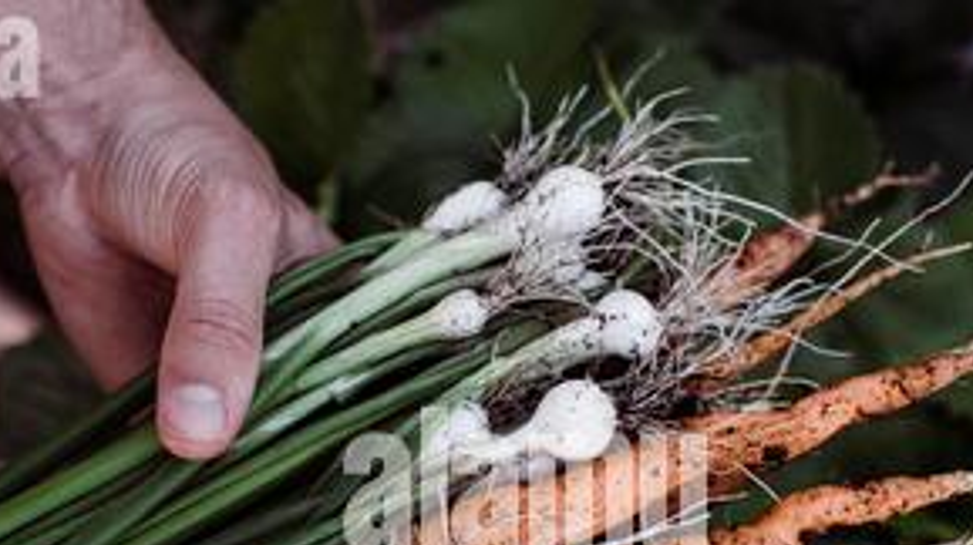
Taking 30 inches as the threshold, is pixel column 617, row 415 beyond it from the camera? Reply YES or NO.
NO
If I'm looking through this camera, how far away is the spring onion bulb located at column 537, row 439?
roughly 21.6 inches
How far away does pixel column 5, row 371 sit from the point where this was shot?
roughly 30.6 inches
Estimate how far from the lens pixel column 324, row 156 is.
roughly 30.6 inches
is pixel column 614, row 270 closer than 54 inches to the camera
Reply YES or NO.
YES
How far from pixel column 5, row 371 is the spring onion bulb located at column 537, row 439?
roughly 11.2 inches
